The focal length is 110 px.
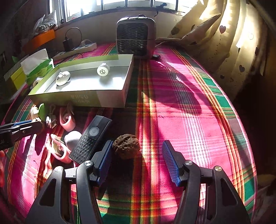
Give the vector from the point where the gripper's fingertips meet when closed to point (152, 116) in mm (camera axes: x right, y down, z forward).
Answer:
(20, -35, 22)

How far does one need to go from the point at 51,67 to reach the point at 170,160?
447 millimetres

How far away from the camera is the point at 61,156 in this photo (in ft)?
0.340

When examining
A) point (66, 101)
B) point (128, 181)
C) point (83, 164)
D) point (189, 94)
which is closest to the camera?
point (83, 164)

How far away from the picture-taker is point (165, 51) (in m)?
0.355

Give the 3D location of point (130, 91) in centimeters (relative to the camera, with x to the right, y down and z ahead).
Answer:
(-1.2, -4.4, 18.8)

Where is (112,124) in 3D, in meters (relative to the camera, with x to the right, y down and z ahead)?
(-0.034, 0.011, 0.144)

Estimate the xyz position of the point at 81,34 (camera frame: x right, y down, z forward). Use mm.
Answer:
(-335, -495, 434)

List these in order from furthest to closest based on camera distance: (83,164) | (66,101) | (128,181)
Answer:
(66,101), (128,181), (83,164)

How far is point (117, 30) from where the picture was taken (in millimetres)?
222

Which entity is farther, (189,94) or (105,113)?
(189,94)

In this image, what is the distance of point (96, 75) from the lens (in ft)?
0.731

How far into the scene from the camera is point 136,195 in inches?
3.44

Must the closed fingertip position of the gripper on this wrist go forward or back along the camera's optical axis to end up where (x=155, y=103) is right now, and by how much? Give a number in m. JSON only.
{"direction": "forward", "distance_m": 0.039}

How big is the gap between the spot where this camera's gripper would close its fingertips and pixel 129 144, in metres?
0.028

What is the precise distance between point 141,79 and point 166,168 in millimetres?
175

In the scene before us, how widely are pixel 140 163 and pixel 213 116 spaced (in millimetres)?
144

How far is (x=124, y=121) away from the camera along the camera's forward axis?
0.146 metres

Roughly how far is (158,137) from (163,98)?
74 mm

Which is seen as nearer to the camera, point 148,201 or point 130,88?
point 148,201

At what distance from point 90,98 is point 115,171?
10.6 centimetres

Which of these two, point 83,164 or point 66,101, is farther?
point 66,101

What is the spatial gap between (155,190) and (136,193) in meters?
0.020

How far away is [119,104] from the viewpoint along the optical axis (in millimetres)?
155

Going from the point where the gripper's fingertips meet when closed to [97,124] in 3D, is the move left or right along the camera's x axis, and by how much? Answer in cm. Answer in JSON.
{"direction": "left", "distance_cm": 4.8}

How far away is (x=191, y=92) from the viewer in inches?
7.44

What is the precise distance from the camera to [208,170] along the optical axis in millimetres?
64
